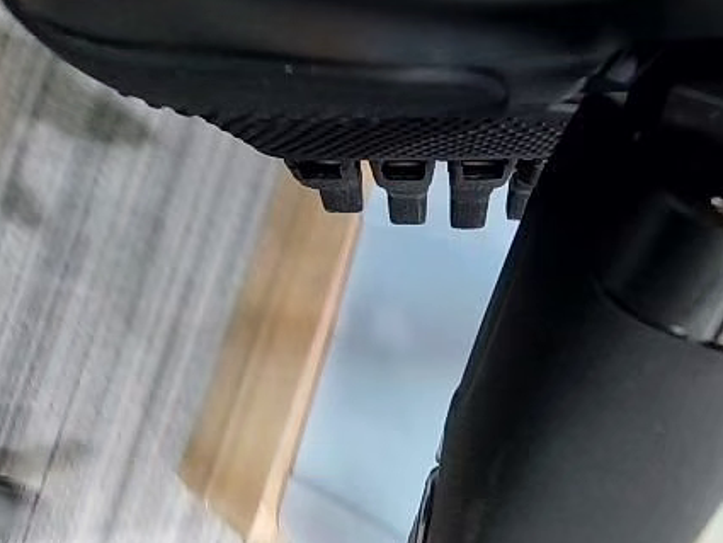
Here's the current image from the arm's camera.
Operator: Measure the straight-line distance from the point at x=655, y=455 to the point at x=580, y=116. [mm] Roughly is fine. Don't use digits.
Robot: forty-two millimetres
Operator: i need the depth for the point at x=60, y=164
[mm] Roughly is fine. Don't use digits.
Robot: six hundred twenty-five millimetres
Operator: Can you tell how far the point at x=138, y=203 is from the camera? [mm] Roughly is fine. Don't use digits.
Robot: six hundred eighty-two millimetres
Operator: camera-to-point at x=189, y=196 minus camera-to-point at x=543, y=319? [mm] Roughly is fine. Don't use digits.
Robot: six hundred fifty-eight millimetres
